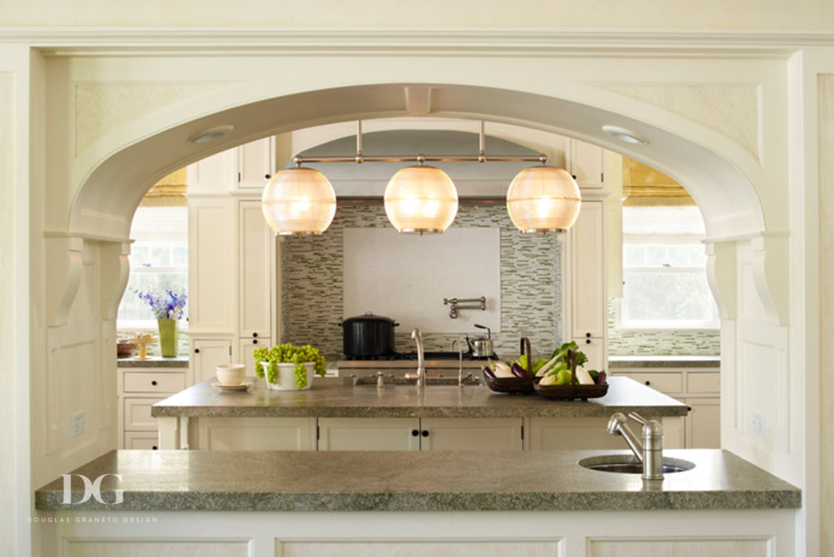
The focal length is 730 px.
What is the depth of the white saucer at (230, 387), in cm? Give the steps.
Edge pixels: (212, 385), (251, 386)
Actual size ≈ 21.7 cm
Apparent size = √((251 − 212)² + (386 − 385)²) = 39 px
Depth = focal length × actual size ÷ apparent size = 730 × 21.7 ÷ 39 = 406.2 cm
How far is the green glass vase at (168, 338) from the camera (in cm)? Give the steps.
Edge pixels: (167, 318), (170, 357)
Actual size ≈ 33.0 cm
Apparent size = √((170 − 167)² + (357 − 318)²) = 39 px
Depth = focal length × actual size ÷ apparent size = 730 × 33.0 ÷ 39 = 617.7 cm
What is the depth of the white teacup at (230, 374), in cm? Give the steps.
Edge pixels: (216, 374), (245, 374)
Actual size ≈ 16.8 cm
Apparent size = 245 − 216 = 29 px
Depth = focal length × actual size ÷ apparent size = 730 × 16.8 ÷ 29 = 422.9 cm
